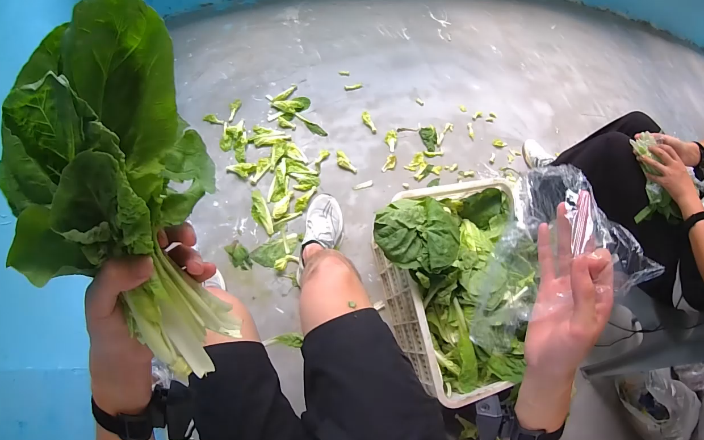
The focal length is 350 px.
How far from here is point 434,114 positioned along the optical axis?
129.2 cm

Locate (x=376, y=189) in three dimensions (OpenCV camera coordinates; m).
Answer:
(0.082, -0.102, 1.159)

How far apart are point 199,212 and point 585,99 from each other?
186.0cm

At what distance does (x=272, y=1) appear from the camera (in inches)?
54.75

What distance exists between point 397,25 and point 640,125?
1145 millimetres

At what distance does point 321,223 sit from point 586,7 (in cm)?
267.3

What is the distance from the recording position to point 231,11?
1358 mm

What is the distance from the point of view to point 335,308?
485mm

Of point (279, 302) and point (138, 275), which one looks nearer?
point (138, 275)

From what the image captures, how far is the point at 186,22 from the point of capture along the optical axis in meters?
1.29

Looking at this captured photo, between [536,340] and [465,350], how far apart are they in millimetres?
491

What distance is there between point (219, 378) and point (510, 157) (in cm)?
124.7

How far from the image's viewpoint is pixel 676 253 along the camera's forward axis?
57.6 centimetres

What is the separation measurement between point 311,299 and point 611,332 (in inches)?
42.13

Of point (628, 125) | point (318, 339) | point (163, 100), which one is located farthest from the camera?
point (628, 125)

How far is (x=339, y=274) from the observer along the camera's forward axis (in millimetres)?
517

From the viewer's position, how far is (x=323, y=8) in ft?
4.64

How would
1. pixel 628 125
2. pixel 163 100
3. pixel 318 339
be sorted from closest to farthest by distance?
pixel 163 100 < pixel 318 339 < pixel 628 125

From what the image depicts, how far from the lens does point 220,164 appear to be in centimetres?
111.0

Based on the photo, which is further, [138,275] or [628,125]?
[628,125]

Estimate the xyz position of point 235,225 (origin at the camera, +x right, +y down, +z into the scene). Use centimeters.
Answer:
(-36.7, 1.7, 105.5)

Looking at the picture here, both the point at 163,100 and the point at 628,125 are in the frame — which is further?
the point at 628,125

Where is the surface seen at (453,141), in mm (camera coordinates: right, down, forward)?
(382, -297, 1258)
